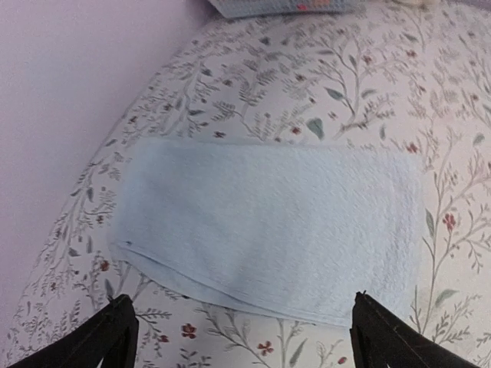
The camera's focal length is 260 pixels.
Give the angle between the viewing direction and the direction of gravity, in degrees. 33 deg
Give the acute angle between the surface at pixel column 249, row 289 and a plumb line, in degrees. 86 deg
